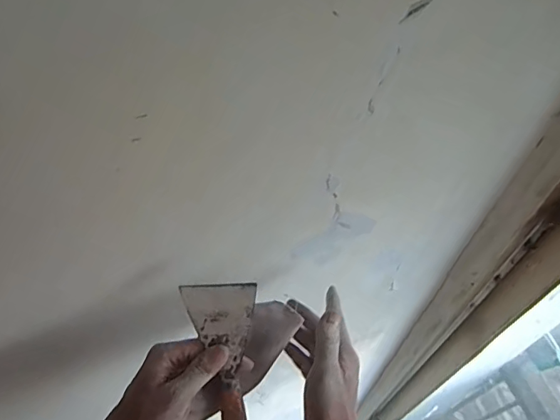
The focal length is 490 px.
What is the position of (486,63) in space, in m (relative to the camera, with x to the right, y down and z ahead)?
(0.162, -0.115, 0.396)

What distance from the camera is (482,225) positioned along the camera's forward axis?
0.66 meters

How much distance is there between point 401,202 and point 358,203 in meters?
0.06

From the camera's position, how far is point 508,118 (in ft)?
1.56

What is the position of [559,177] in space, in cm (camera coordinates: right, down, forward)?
(29.1, -3.4, 52.8)

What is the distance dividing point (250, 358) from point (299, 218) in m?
0.14

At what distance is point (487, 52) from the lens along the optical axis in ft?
1.26

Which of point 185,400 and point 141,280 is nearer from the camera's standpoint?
point 185,400

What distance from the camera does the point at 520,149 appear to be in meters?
0.53

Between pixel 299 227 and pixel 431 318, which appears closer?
pixel 299 227

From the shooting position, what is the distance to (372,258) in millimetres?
637

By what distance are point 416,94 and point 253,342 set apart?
0.28m

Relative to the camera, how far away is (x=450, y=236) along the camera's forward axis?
65.1cm

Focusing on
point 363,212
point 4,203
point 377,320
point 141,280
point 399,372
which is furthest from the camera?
point 399,372

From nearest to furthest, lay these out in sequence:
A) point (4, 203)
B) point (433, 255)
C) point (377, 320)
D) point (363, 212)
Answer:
point (4, 203), point (363, 212), point (433, 255), point (377, 320)

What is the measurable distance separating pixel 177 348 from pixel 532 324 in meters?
1.44

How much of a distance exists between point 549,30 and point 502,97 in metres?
0.07

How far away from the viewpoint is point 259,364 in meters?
0.49

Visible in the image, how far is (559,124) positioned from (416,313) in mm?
471

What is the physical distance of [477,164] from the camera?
52.5 centimetres

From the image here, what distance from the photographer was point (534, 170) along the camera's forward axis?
551 mm

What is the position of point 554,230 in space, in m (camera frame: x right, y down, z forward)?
(0.333, 0.025, 0.613)
